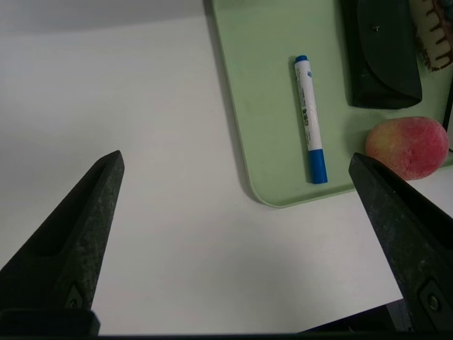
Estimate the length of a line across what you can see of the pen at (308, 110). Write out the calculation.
Real span ≈ 14.3 cm
Edges: (300, 55), (319, 183)
Span in pixels = √((319 - 300)² + (183 - 55)²) = 129 px
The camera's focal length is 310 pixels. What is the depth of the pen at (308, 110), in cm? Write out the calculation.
Distance = focal length · real span / span in pixels = 310 · 14.3 / 129 = 34.4 cm
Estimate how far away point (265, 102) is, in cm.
34.1
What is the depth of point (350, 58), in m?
0.354
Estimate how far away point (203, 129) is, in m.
0.329
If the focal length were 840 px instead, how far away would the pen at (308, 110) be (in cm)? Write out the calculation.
Distance = focal length · real span / span in pixels = 840 · 14.3 / 129 = 93.1 cm
